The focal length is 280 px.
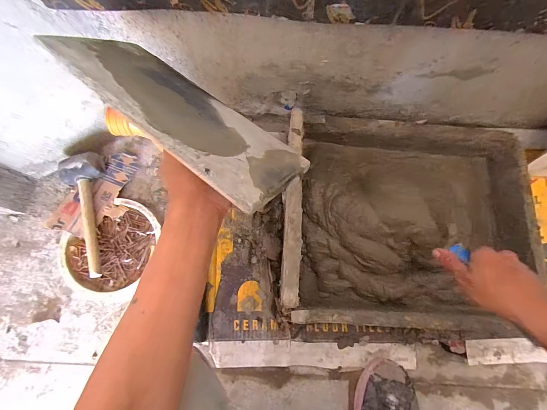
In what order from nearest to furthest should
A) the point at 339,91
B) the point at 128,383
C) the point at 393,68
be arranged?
the point at 128,383, the point at 393,68, the point at 339,91

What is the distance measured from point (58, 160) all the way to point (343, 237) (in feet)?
1.988

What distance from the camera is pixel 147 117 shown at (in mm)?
270

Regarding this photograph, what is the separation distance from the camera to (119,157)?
2.062ft

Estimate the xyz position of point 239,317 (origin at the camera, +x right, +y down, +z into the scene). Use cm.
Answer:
(-6.7, 22.1, 55.6)

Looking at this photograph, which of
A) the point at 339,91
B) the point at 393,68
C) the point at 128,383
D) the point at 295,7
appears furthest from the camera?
the point at 339,91

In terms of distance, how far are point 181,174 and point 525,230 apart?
61.1 cm

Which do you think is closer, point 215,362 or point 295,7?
point 295,7

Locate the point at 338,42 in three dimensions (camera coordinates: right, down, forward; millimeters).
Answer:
(101, -253, 440)

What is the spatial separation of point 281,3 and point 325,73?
0.526 feet

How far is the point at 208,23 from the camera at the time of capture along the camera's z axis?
422 mm

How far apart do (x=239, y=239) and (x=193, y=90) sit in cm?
31.7

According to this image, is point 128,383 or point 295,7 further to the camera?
point 295,7

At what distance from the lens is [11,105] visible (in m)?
0.470

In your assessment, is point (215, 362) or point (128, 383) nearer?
point (128, 383)

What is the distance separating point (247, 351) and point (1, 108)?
23.21 inches

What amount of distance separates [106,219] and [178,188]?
37.6cm

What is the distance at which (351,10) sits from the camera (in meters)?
0.375

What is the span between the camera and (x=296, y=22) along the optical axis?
1.323 ft

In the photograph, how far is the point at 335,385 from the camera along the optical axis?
0.532 metres

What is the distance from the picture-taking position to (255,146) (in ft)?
1.056

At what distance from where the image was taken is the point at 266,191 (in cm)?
26.8

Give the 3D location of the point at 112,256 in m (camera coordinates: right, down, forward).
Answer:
(-0.329, 0.105, 0.578)
